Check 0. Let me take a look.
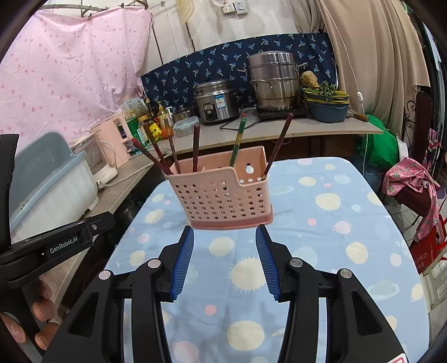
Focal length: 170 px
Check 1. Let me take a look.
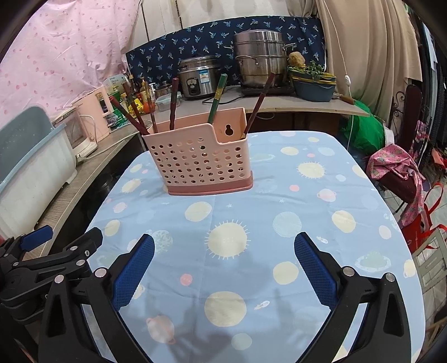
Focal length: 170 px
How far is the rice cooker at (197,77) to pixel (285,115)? 0.512 meters.
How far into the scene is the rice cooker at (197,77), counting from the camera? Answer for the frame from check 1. 0.802 meters.
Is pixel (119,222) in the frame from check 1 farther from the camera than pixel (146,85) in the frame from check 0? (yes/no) No.
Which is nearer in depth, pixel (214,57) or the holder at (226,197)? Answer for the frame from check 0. The holder at (226,197).
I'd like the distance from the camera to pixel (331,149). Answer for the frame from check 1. 0.405 meters.
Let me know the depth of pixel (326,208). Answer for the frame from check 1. 0.267 meters.
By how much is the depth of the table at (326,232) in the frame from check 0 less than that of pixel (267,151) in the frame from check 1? 0.150 meters.
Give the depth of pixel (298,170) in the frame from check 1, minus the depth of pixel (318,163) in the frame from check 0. -0.124 meters.
